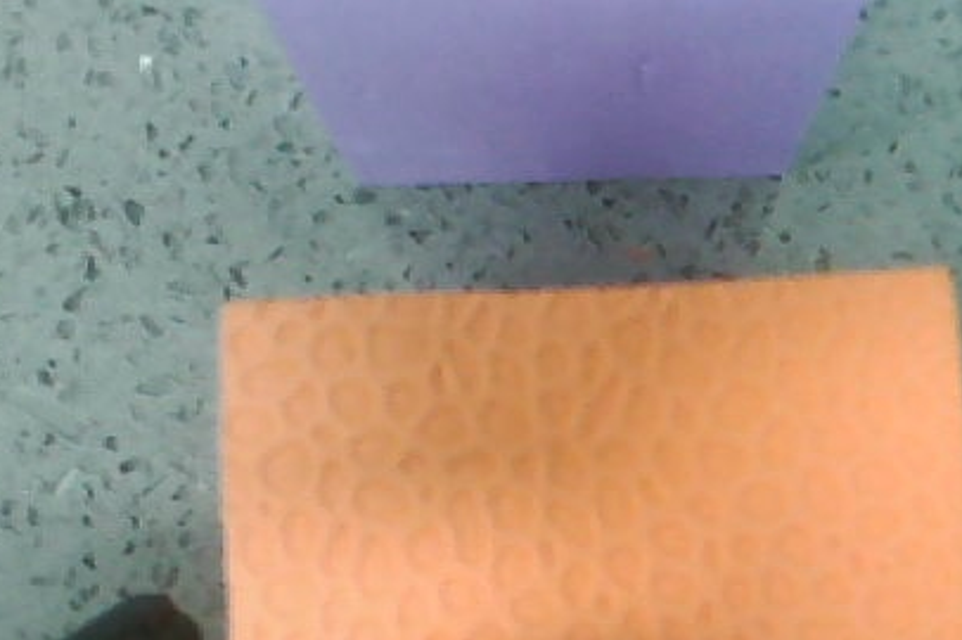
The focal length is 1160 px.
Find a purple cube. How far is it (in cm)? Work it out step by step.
Position in the image: (482, 32)
Edges: (280, 34), (851, 34)
Apparent span = 851 − 280 = 571 px
Real span ≈ 5.8 cm
Distance = focal length × real span ÷ apparent span = 1160 × 5.8 ÷ 571 = 11.8 cm
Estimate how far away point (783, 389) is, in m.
0.092
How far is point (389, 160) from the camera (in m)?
0.149
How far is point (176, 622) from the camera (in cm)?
9.8
